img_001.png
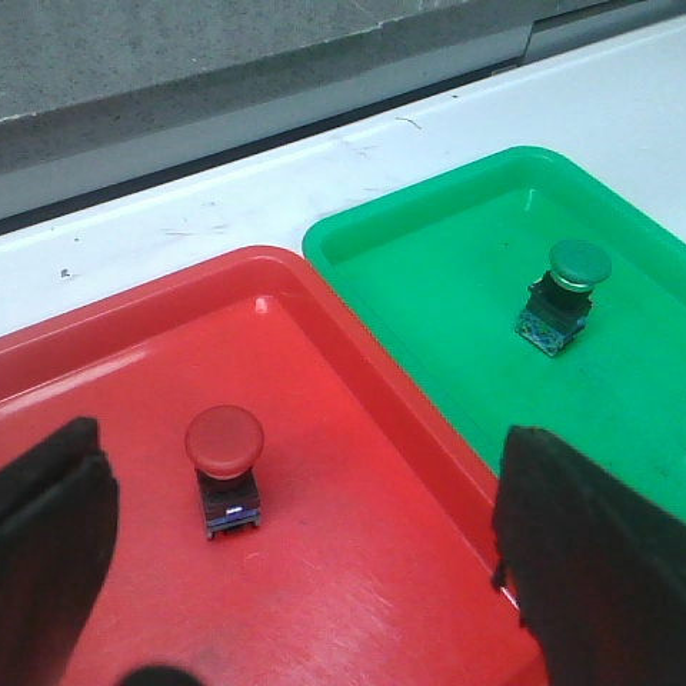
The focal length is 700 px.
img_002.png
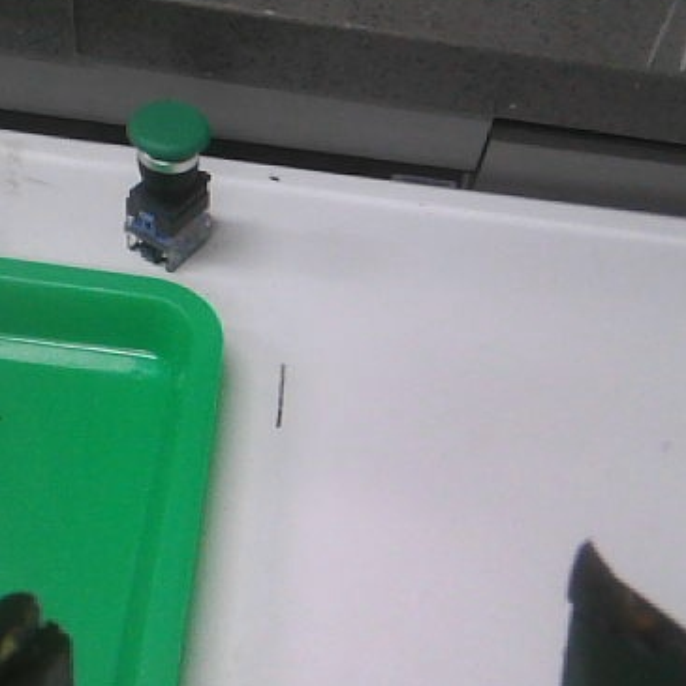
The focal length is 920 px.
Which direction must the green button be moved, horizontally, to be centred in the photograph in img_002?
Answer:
right
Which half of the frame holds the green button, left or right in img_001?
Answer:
right
